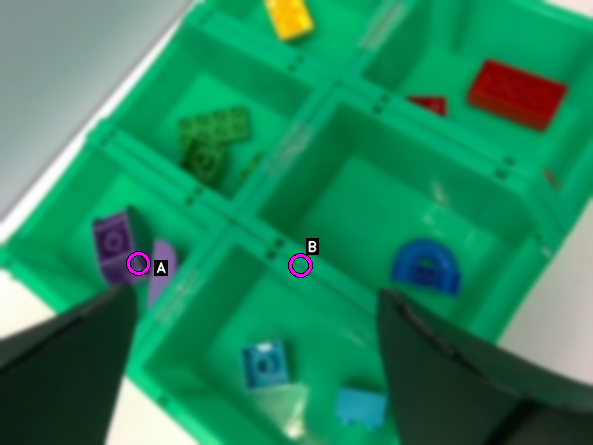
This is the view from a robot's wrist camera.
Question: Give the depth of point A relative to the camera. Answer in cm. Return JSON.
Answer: {"result_cm": 36.2}

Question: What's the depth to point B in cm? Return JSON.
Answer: {"result_cm": 30.3}

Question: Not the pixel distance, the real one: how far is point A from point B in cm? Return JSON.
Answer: {"result_cm": 13.6}

